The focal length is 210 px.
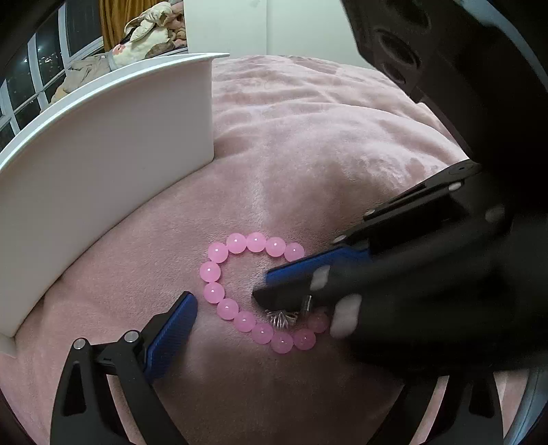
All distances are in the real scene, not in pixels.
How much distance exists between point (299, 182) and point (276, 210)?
2.8cm

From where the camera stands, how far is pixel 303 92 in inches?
8.95

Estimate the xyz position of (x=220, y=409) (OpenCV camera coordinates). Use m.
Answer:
(-0.026, 0.080, 0.070)

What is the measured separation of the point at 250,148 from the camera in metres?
0.161

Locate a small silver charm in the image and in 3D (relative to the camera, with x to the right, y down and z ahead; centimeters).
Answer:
(281,318), at (0.3, 4.2, 10.0)

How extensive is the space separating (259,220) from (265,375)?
0.087 m

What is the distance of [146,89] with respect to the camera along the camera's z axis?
79 millimetres

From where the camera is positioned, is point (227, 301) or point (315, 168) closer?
point (227, 301)

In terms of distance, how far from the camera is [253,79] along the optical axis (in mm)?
257

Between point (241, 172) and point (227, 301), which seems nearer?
point (227, 301)

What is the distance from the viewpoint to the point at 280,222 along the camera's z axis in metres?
0.127

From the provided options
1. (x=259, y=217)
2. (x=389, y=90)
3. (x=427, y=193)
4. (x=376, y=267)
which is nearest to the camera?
(x=376, y=267)

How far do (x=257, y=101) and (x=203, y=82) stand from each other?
13.1 centimetres

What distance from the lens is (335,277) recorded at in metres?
0.072

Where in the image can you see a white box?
(103, 144)

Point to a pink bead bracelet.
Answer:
(219, 252)

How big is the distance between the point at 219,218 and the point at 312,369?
0.329 feet

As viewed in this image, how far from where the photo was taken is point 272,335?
0.096 metres

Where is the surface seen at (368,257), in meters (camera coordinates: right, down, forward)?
(0.038, 0.009, 0.081)

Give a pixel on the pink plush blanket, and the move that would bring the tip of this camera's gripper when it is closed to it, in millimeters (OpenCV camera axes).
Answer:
(308,144), offset (28, -111, 32)

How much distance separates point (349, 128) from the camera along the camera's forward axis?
0.581 feet
